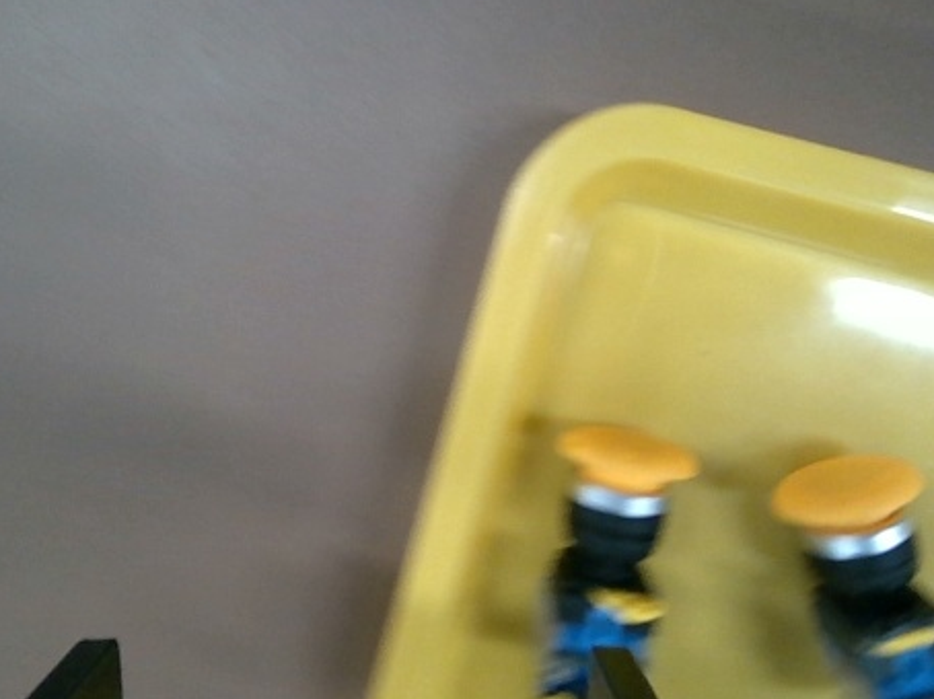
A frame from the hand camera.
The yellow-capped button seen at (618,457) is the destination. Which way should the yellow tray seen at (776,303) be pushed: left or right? left
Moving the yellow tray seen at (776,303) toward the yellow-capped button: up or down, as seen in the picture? down
